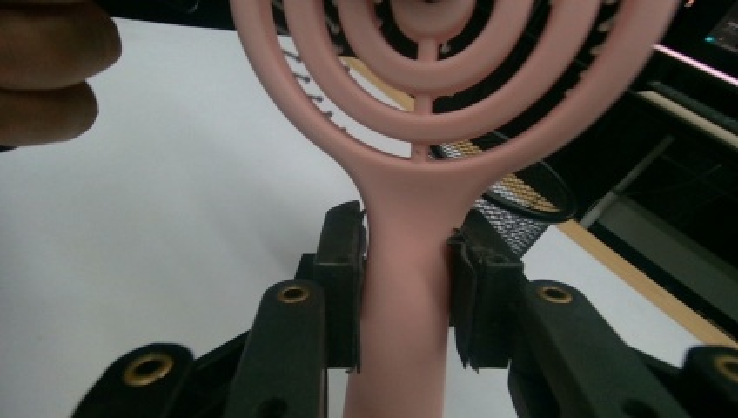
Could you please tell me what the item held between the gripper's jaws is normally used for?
It is normally used for brushing and detangling hair.
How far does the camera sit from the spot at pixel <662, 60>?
1.304 m.
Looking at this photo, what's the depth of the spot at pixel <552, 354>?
0.055 m.
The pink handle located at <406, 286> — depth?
0.082 m.
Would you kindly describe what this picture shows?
A black two-jawed gripper is closed around the handle of a pink vented hairbrush, with a black mesh basket on the white table behind it and part of a person's hand at the upper left.
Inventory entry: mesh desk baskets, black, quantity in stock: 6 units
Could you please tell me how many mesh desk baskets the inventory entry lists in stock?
6 units
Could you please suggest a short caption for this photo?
A robotic gripper holds a pink hairbrush above a white table.
